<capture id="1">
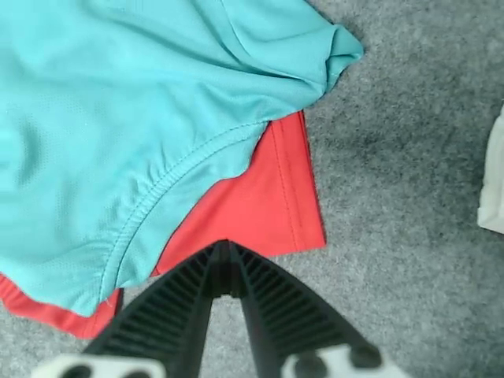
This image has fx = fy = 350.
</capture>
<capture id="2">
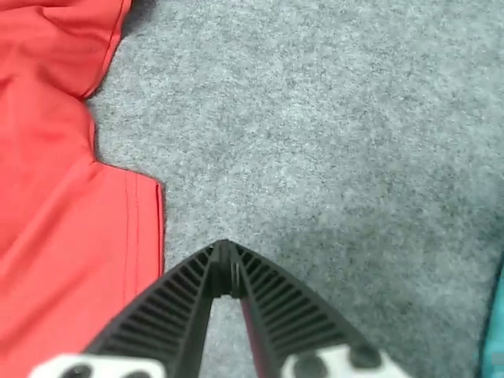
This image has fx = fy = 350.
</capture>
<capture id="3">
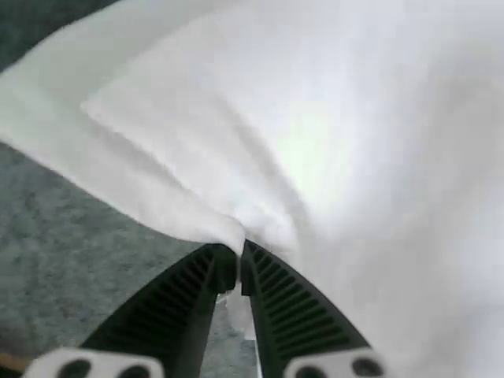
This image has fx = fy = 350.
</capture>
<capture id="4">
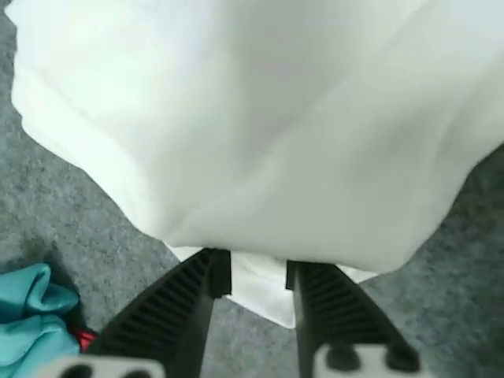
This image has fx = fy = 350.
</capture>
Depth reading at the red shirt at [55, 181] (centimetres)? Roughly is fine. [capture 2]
19 centimetres
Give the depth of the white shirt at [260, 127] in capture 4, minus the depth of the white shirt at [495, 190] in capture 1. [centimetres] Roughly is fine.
-6 centimetres
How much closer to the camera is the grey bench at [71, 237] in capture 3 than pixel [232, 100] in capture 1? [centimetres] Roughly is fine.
4 centimetres
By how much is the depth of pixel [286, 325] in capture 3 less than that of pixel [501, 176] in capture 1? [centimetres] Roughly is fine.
10 centimetres
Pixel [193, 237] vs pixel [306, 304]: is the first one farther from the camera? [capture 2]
Yes
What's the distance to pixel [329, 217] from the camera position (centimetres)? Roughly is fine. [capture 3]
14 centimetres
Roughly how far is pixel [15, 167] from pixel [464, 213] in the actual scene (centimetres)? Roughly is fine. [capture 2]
25 centimetres
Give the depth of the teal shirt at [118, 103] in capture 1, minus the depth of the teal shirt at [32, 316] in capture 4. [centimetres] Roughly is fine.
5 centimetres
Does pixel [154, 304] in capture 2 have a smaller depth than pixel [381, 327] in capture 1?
Yes
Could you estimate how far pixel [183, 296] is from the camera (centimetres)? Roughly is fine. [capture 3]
10 centimetres
